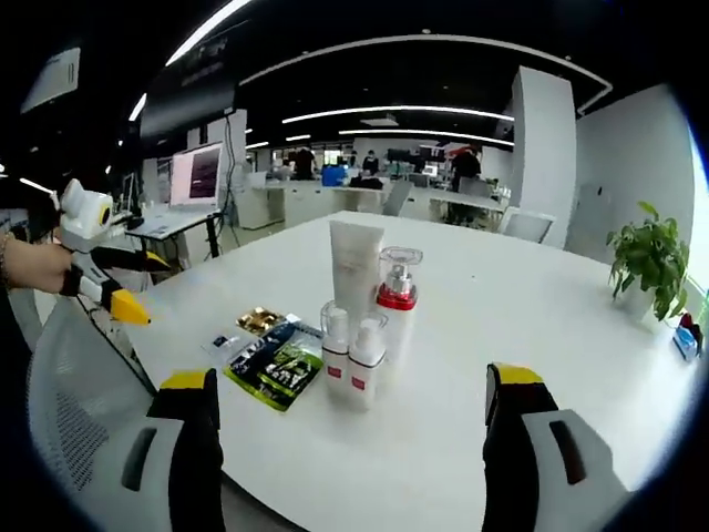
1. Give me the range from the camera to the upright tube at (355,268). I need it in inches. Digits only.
9.1
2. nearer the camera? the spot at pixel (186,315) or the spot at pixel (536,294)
spot at pixel (186,315)
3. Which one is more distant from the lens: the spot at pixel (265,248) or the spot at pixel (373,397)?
spot at pixel (265,248)
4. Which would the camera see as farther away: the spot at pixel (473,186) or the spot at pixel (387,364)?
spot at pixel (473,186)
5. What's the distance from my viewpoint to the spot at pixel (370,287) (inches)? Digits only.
9.1
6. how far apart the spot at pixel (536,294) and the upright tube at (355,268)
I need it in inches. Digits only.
20.1
